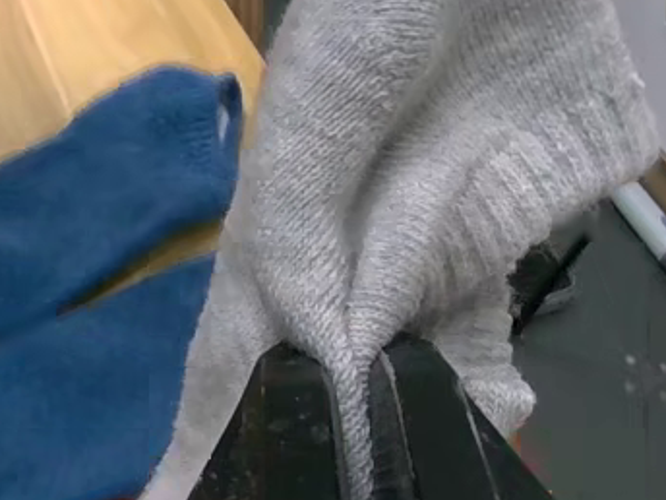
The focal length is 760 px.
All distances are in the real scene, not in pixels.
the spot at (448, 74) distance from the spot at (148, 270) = 8.8 in.
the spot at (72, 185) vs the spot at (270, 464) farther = The spot at (72, 185).
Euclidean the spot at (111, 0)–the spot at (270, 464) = 15.2 in.
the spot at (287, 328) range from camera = 3.5 in.
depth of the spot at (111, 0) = 15.9 in.
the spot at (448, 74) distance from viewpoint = 3.7 in.
